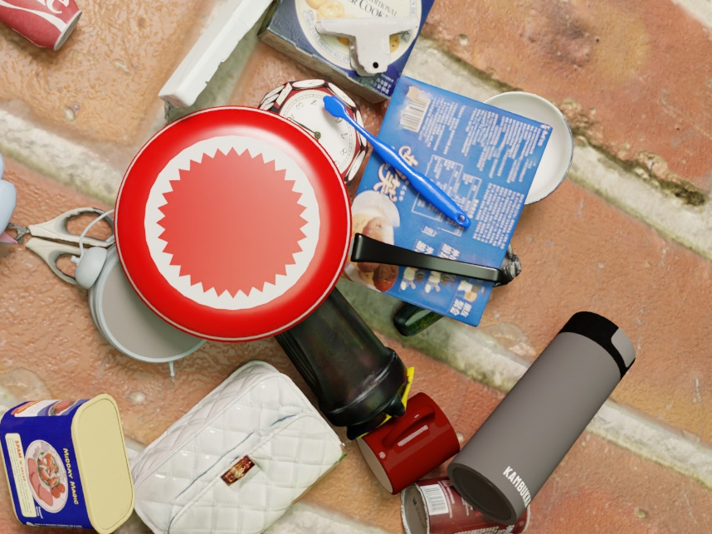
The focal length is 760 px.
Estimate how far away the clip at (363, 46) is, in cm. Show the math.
Edge pixels: (315, 26), (418, 24)
Physical span parallel to the image plane ≈ 9.9 cm
Span in pixels = √((418 - 315)² + (26 - 24)²) = 103 px
Depth = focal length · physical span / span in pixels = 760 · 9.9 / 103 = 73.0 cm
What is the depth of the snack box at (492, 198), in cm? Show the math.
Edge pixels: (477, 101), (402, 301)
Physical span parallel to the image plane ≈ 21.1 cm
Span in pixels = √((477 - 402)² + (301 - 101)²) = 214 px
Depth = focal length · physical span / span in pixels = 760 · 21.1 / 214 = 74.9 cm
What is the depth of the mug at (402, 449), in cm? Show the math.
Edge pixels: (370, 470), (446, 416)
Physical span parallel to the image plane ≈ 9.5 cm
Span in pixels = √((446 - 370)² + (470 - 416)²) = 93 px
Depth = focal length · physical span / span in pixels = 760 · 9.5 / 93 = 77.6 cm
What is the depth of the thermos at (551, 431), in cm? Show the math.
Edge pixels: (618, 326), (470, 505)
Physical span parallel to the image plane ≈ 24.6 cm
Span in pixels = √((618 - 470)² + (505 - 326)²) = 232 px
Depth = focal length · physical span / span in pixels = 760 · 24.6 / 232 = 80.6 cm
